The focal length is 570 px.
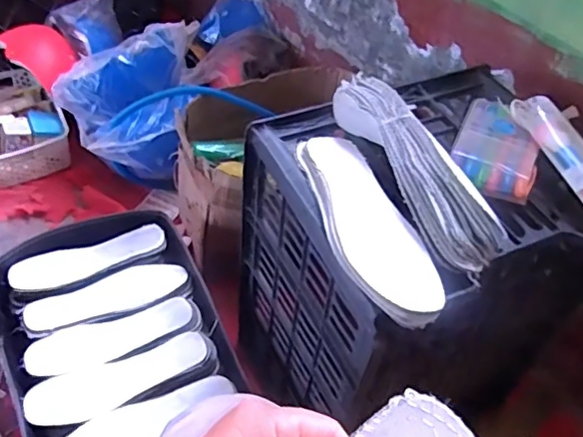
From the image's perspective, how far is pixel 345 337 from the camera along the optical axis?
1.899 feet

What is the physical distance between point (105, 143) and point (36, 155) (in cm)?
22.9

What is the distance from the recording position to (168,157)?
108.6cm

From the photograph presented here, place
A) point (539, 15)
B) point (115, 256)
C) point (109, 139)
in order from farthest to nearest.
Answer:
point (109, 139), point (115, 256), point (539, 15)

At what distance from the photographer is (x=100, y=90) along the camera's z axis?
3.346 feet

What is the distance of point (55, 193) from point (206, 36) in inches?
19.02

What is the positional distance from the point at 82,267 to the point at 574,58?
0.736 metres

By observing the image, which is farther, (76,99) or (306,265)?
(76,99)

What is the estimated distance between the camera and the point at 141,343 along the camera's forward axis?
2.549 feet

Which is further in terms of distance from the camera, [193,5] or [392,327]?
[193,5]

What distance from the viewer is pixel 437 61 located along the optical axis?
92.6cm

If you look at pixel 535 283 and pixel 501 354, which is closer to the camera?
pixel 535 283

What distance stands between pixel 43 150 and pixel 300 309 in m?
0.740

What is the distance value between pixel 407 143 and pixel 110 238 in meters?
0.535

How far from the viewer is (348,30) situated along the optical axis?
1.081m

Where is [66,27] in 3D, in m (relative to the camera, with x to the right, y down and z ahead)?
(-0.498, -0.423, 1.237)

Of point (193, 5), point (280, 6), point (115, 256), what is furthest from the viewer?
point (193, 5)

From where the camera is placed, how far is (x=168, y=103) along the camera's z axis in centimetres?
105.4

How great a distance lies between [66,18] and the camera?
124.2cm

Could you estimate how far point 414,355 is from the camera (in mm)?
604

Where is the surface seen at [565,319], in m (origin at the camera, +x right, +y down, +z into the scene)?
(0.341, 0.126, 0.738)

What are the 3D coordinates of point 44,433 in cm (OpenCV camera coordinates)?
(-30.0, 26.0, 68.7)

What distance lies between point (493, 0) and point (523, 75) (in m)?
0.112
